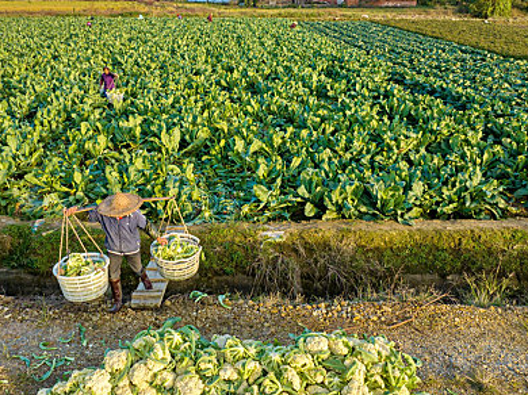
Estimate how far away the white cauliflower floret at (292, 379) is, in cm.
337.3
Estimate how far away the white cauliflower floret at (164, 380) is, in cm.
348.8
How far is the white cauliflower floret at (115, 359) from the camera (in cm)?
357.0
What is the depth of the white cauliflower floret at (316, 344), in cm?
358.4
